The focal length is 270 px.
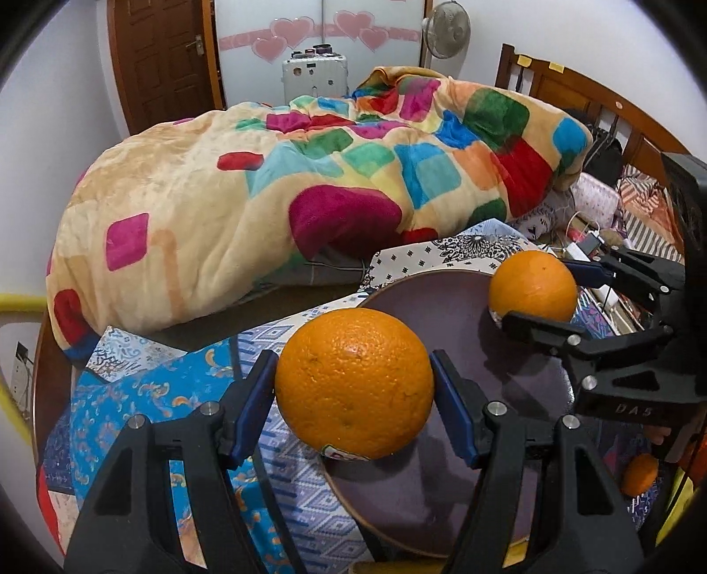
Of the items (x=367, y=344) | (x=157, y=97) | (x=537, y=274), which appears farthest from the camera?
(x=157, y=97)

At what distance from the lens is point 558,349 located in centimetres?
10.5

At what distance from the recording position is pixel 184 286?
300 millimetres

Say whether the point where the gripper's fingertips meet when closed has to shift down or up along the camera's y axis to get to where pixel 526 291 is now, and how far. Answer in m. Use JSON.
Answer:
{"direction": "up", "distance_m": 0.031}

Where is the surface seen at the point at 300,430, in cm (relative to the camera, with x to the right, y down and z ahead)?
(-2.0, 5.3, 8.8)

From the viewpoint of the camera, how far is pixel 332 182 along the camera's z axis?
33.1 centimetres

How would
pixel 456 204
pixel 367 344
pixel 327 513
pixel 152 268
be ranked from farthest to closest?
pixel 456 204 > pixel 152 268 > pixel 327 513 > pixel 367 344

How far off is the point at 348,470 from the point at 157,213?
408 mm

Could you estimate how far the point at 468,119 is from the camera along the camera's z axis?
0.527 metres

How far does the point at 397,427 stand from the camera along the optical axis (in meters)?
0.082

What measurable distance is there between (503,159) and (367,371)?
57.1cm

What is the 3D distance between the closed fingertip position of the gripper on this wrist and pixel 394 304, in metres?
0.065

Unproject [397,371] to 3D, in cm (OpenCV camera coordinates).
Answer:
(1.4, 2.8, 8.5)

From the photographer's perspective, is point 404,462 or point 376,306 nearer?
point 404,462

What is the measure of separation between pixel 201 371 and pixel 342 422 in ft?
0.455

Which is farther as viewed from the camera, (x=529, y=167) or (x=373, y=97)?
(x=373, y=97)

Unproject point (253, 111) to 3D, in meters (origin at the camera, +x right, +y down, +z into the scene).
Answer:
(-0.293, -0.506, 0.635)

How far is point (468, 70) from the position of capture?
1.241 metres

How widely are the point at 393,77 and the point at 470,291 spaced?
2.963ft

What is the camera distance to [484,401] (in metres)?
0.073

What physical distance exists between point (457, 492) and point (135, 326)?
16.91 inches

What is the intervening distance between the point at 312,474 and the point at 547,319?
15.8 cm

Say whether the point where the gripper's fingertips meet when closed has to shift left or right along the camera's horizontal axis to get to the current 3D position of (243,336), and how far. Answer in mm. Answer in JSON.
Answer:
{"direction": "left", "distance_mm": 84}

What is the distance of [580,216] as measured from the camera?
0.636 m

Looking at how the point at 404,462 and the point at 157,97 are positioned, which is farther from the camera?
the point at 157,97

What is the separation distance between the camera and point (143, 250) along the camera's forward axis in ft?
0.970

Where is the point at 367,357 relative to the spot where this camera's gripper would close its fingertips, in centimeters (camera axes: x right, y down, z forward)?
(0.5, -1.1, -4.5)
